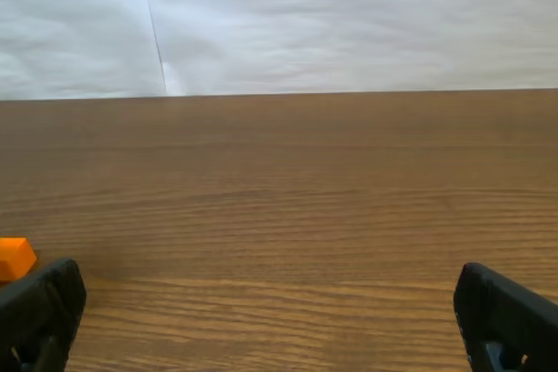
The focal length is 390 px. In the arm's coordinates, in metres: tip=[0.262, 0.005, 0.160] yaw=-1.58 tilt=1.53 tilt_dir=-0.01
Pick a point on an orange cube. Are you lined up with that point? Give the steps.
Orange cube: pixel (8, 258)
Spot straight below the gripper: below the image
Offset right in the image ≈ -0.227 m
Offset up in the image ≈ 0.160 m
Image right, in the arm's axes = (cos(yaw), sin(yaw)) = (cos(-1.58), sin(-1.58)) = (-0.009, -1.000)
Image up, in the arm's axes = (-sin(yaw), cos(yaw)) = (1.000, -0.009)
Move = offset right * image right + offset up * image up = -0.227 * (-0.009, -1.000) + 0.160 * (1.000, -0.009) = (0.162, 0.226) m
New position = tip + move = (0.262, 0.005) + (0.162, 0.226) = (0.424, 0.231) m
Distance to move = sqrt(0.162^2 + 0.226^2) = 0.278 m
Lined up (within 0.02 m)? 0.278 >= 0.02, so no
